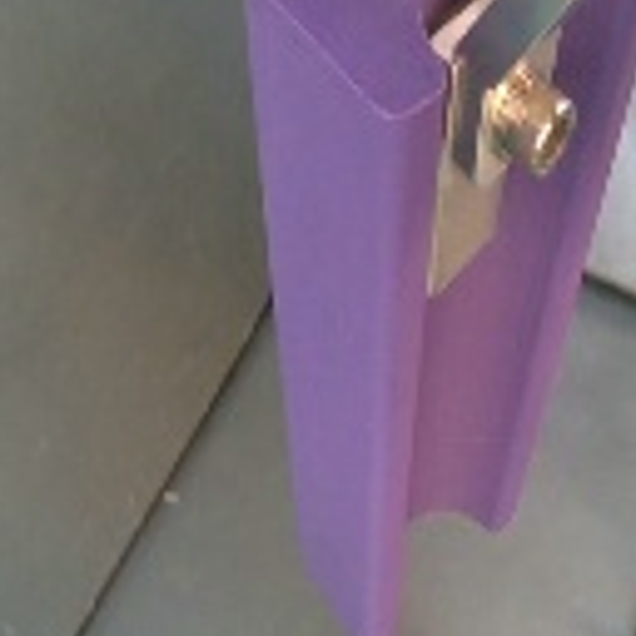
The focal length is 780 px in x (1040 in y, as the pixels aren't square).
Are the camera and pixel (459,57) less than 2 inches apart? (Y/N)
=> N.
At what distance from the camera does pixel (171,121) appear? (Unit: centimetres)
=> About 37.6 centimetres.
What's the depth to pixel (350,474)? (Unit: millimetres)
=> About 186 millimetres.
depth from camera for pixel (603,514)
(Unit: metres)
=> About 0.346 metres.
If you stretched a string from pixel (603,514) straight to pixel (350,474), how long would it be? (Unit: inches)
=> About 8.1 inches.
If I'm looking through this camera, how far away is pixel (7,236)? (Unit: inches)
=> About 12.6 inches.
